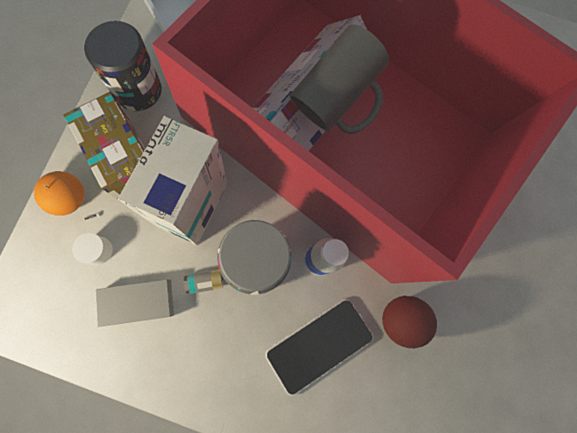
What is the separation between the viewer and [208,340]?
0.490 meters

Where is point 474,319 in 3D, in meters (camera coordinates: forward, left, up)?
(0.535, -0.260, -0.145)

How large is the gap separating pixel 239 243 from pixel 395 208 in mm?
280

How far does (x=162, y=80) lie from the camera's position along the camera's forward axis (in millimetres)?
560

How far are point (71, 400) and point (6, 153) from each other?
86.6cm

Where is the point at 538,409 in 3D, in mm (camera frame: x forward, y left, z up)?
(519, -336, -260)

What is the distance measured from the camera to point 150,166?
1.190 ft

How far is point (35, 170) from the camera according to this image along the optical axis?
3.965 feet

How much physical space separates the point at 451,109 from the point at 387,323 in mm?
352

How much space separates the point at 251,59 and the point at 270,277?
0.380 meters

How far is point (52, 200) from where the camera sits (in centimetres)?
45.4

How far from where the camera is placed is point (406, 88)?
59.6 centimetres

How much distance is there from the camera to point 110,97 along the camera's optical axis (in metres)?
0.465

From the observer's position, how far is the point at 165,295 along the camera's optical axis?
0.472m

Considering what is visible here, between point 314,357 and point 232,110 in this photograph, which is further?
point 314,357

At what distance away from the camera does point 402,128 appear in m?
0.581

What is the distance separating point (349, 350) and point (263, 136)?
30.8 centimetres

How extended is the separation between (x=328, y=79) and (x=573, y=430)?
0.564m

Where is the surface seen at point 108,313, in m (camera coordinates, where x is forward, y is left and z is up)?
(0.460, 0.236, -0.126)
